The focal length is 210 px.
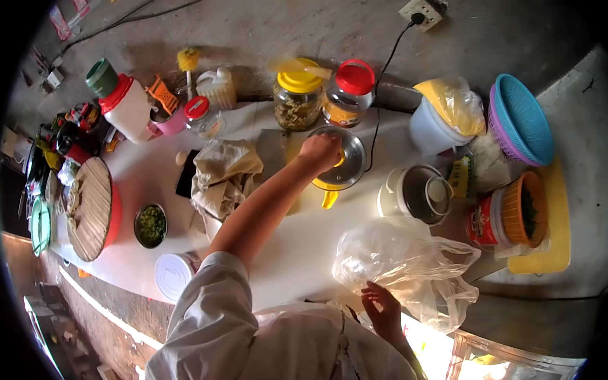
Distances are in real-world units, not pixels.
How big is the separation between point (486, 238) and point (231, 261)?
800 mm

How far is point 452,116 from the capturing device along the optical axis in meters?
0.474

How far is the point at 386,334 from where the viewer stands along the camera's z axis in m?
0.316

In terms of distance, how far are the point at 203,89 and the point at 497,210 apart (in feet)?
3.456

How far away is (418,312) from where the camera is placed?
1.349 ft

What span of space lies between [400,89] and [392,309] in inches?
28.29

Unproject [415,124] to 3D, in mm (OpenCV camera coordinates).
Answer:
(402, -241, 654)

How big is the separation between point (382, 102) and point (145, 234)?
0.949 meters

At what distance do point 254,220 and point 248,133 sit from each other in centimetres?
46.0

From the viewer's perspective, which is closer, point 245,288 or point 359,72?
point 245,288

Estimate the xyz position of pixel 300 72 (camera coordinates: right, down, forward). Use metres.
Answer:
(-0.014, -0.312, 0.489)

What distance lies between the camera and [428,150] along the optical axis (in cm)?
65.2

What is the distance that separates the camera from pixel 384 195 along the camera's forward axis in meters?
0.567

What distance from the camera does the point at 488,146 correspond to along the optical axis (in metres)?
0.518

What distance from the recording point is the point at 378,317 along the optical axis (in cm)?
32.6

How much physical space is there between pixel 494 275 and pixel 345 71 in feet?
3.724

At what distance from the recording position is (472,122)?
47.8cm

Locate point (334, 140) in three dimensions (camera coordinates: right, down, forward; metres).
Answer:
(0.058, -0.097, 0.396)

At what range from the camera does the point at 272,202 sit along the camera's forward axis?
32.5 cm

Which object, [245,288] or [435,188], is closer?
[245,288]
